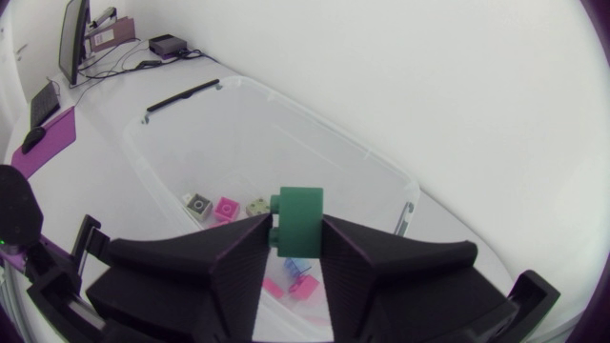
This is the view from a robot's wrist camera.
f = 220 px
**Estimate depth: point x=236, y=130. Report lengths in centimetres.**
32.9 cm.

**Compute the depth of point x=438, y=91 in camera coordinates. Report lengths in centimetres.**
34.1 cm.

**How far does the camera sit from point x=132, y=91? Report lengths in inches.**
20.4 in.

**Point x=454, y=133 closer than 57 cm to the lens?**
Yes.

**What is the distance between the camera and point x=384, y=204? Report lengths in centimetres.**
23.7 cm.

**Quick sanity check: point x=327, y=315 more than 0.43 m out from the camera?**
No.

